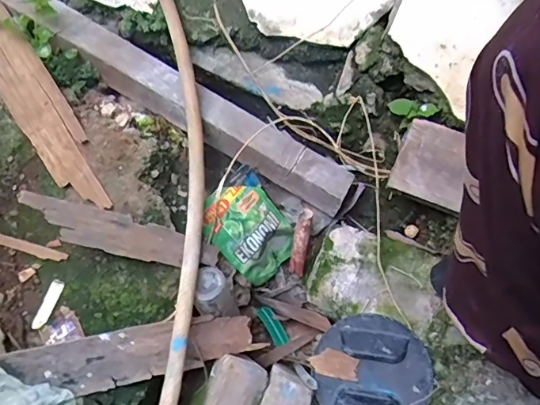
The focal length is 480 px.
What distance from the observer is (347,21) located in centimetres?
61.6

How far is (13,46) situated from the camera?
604 millimetres

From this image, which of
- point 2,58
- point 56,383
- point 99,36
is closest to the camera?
point 56,383

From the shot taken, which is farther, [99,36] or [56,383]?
[99,36]

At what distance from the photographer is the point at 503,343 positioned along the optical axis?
0.451m

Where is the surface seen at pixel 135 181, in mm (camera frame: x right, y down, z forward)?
(-161, -25, 581)

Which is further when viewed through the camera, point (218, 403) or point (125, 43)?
point (125, 43)

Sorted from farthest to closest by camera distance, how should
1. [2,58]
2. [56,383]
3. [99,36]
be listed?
1. [99,36]
2. [2,58]
3. [56,383]

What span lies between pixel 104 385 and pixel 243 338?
0.558 feet

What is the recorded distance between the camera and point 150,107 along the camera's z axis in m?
0.652

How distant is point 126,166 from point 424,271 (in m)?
0.389

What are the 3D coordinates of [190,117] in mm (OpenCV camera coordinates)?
(-102, -109, 618)

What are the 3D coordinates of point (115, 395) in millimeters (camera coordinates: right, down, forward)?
(-179, 223, 560)

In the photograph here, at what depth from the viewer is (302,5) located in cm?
62.6

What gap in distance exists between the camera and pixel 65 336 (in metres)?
0.561

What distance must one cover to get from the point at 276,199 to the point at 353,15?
10.54 inches

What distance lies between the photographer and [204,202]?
60.3cm

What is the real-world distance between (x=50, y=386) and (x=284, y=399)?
26.3 centimetres

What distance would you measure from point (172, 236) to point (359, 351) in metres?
0.262

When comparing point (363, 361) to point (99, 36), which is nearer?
point (363, 361)

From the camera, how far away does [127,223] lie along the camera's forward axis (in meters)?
0.561

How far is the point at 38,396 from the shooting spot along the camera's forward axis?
53.2cm

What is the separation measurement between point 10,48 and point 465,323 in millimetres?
620
